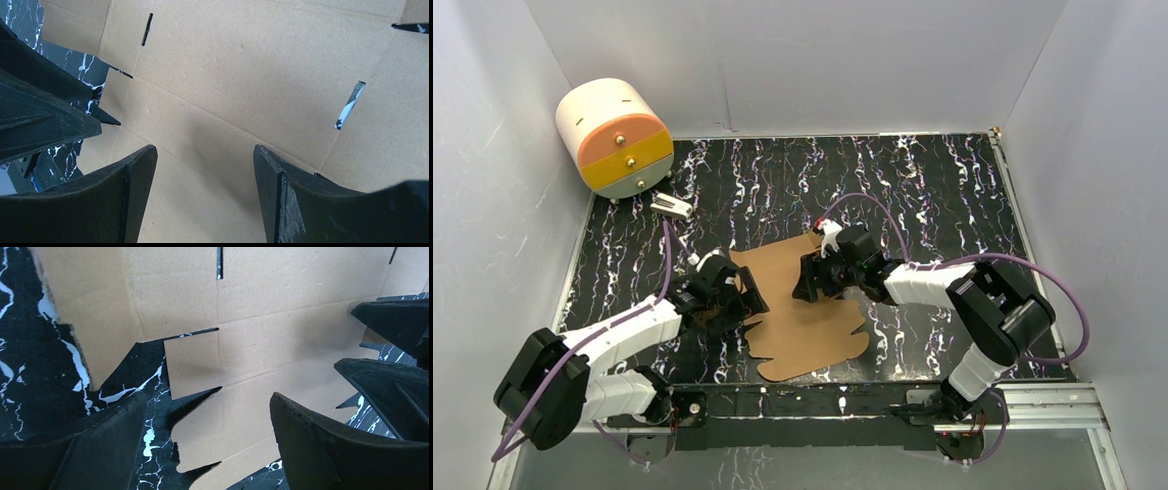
Seen from the camera, point (284, 151) lies at a depth of 14.8 cm.
From the lens, the cardboard at (252, 65) is about 15.5 cm away.
From where the picture was taken, point (196, 180) is about 18.3 cm away.
